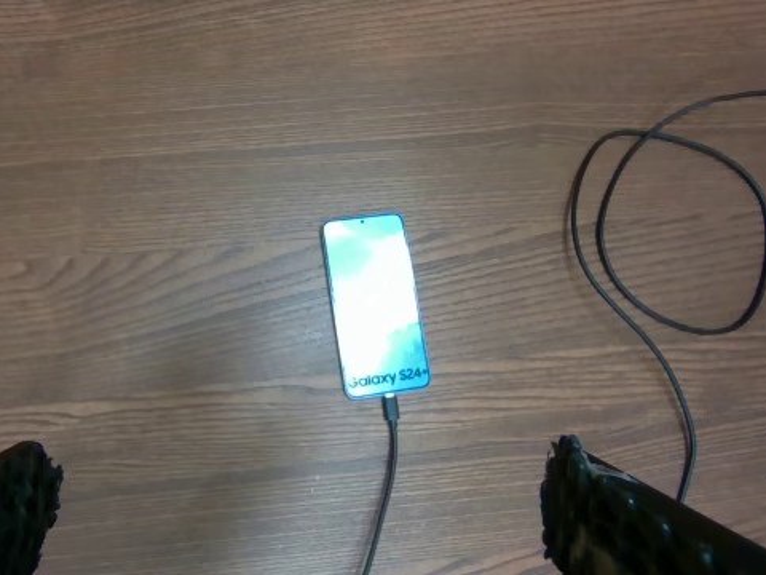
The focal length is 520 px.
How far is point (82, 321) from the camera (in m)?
0.44
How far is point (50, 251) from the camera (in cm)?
44.9
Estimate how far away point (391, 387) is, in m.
0.45
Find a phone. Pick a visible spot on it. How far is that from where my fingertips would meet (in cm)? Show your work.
Where the fingertips would meet: pixel (301, 472), depth ≈ 9.5 cm
Phone: pixel (371, 273), depth ≈ 46.1 cm
Ahead = object depth − fingertip depth = 46.1 − 9.5 = 36.6 cm
Right of the fingertips ≈ 5.8 cm
Down from the fingertips ≈ -4.6 cm
Total distance = √(ahead² + right² + down²) = √(36.6² + 5.8² + (-4.6)²) = 37.3 cm
